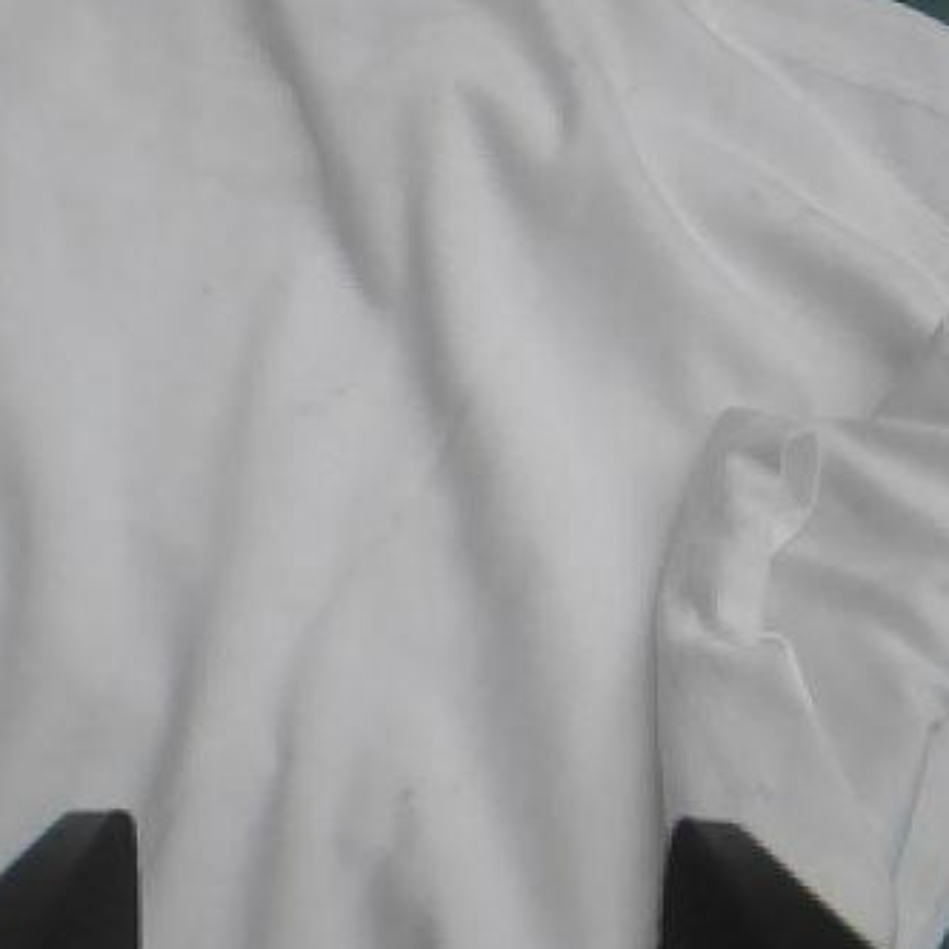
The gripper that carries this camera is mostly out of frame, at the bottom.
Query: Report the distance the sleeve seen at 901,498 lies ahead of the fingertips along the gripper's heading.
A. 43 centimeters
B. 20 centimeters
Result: B. 20 centimeters
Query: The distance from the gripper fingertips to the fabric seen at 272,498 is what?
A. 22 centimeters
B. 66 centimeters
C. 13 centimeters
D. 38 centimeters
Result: A. 22 centimeters
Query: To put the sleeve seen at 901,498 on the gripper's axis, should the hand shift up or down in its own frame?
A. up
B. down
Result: B. down
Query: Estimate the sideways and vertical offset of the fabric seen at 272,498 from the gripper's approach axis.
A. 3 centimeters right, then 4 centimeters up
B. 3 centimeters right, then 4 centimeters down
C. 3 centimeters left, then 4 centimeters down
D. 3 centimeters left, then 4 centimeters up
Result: C. 3 centimeters left, then 4 centimeters down
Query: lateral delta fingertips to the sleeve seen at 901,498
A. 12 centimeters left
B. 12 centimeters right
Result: B. 12 centimeters right
